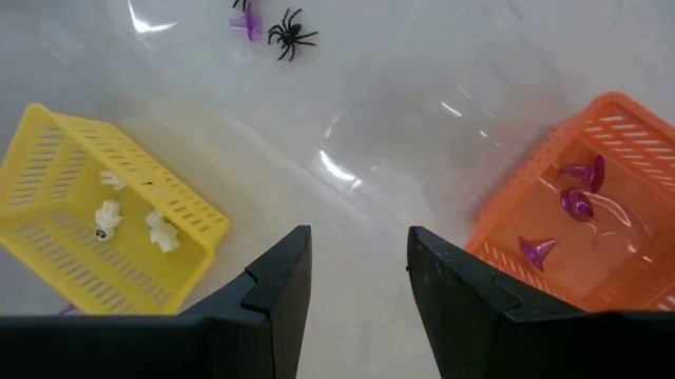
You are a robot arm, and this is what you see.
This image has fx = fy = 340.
wrist-cam end effector alignment to the orange basket at (611, 120): Right: 0.131 m / up: 0.027 m
forward distance from fingertips along the gripper's axis to the orange basket at (611, 120): 0.080 m
TCP to the yellow basket at (63, 147) along tool axis: 0.146 m
the yellow basket at (63, 147) lateral position vs fingertips: Left: 0.210 m
